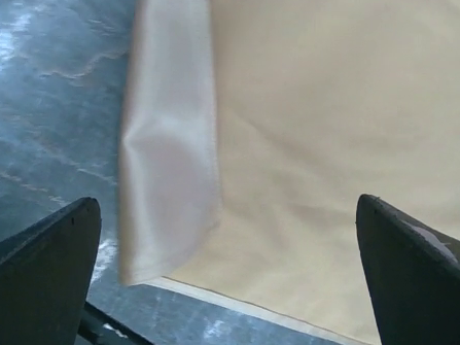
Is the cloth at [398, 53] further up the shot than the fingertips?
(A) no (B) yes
B
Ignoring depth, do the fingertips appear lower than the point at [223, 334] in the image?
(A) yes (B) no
B
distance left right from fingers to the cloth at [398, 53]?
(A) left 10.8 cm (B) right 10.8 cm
B
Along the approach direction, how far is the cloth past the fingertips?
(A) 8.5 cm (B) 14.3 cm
B
